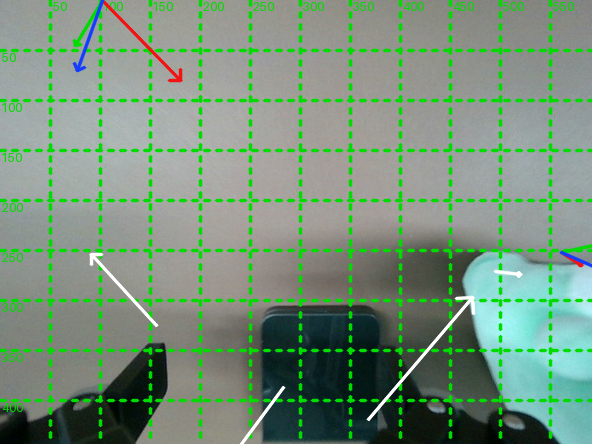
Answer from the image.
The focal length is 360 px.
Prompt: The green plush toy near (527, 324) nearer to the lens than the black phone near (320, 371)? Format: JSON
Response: {"value": true}

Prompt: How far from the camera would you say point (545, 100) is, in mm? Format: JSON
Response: {"value_mm": 215}

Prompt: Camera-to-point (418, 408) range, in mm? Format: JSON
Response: {"value_mm": 103}

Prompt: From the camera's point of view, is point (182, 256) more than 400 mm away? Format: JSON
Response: {"value": false}

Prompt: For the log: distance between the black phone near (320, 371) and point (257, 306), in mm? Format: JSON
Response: {"value_mm": 55}

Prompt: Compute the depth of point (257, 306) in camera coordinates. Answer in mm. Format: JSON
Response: {"value_mm": 224}

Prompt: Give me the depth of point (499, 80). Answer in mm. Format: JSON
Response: {"value_mm": 213}

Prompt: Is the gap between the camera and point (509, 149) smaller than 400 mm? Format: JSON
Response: {"value": true}

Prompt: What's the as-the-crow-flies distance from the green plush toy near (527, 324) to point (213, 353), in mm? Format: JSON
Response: {"value_mm": 174}

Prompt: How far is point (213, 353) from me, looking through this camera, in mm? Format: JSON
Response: {"value_mm": 226}

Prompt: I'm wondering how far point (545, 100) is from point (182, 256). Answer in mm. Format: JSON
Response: {"value_mm": 241}

